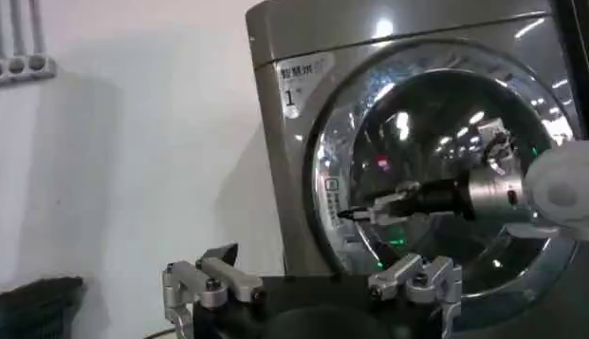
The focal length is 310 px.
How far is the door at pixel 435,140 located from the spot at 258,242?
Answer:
94.3 cm
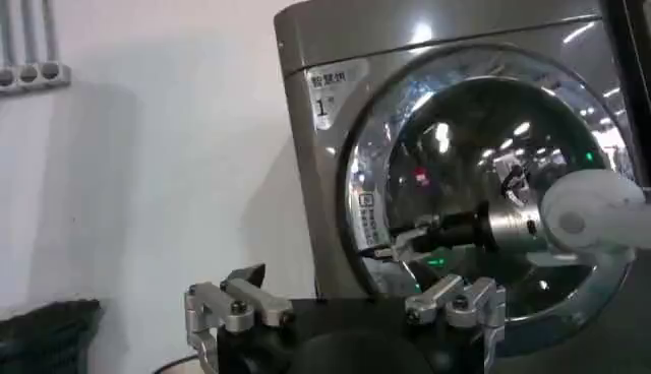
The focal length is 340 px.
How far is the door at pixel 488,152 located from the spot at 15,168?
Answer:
185.8 cm
